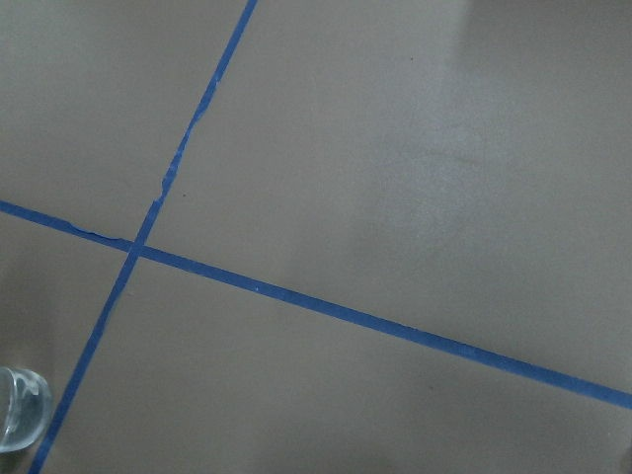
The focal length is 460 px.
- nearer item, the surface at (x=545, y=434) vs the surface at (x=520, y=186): The surface at (x=545, y=434).
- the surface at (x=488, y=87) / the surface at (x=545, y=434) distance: 11 inches.
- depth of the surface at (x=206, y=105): 17 inches.
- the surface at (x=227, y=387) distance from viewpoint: 14 inches.
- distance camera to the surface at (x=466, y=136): 15 inches.
